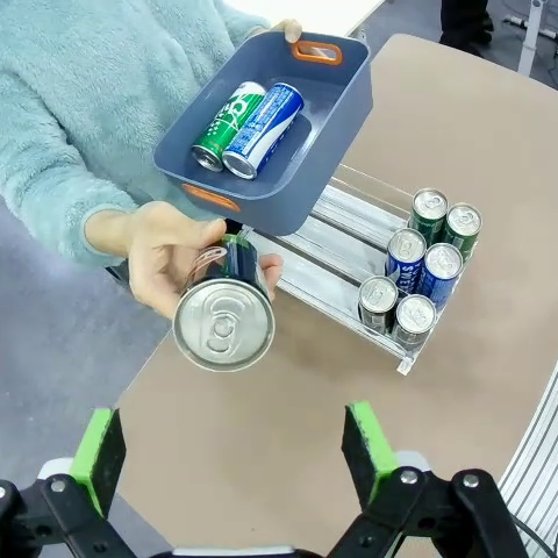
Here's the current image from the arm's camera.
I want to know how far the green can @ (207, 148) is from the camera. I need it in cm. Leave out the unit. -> 51.3
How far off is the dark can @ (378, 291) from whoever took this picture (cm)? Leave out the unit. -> 52.4
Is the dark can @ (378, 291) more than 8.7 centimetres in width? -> no
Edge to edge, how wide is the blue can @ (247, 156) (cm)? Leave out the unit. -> 4.7
